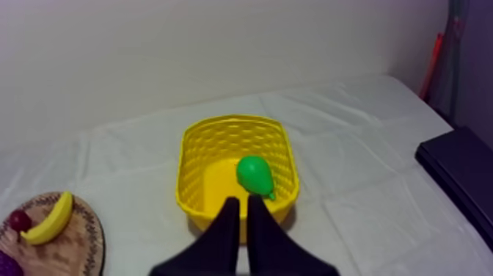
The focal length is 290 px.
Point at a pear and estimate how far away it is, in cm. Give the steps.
Position in the image: (254, 175)
Edge pixels: (237, 179), (272, 177)
Span in pixels = √((272 - 237)² + (179 - 177)²) = 35 px
Physical span ≈ 6.4 cm
Distance from the camera = focal length × physical span / span in pixels = 290 × 6.4 / 35 = 53.0 cm
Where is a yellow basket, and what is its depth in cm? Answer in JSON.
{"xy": [192, 169], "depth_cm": 49.5}
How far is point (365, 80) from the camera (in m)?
0.811
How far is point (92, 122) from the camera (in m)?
0.651
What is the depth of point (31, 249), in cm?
39.5
